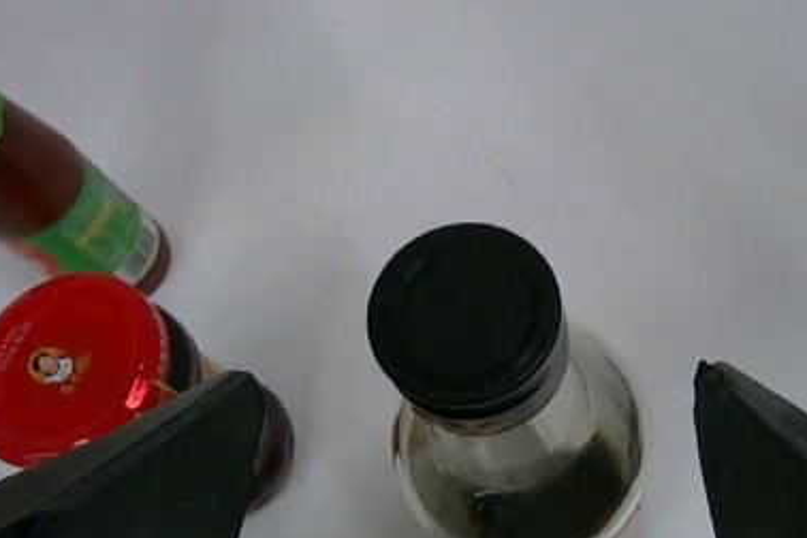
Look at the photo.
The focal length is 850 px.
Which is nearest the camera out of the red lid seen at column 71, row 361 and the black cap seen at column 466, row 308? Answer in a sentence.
Of the red lid seen at column 71, row 361 and the black cap seen at column 466, row 308, nearest the camera position is the black cap.
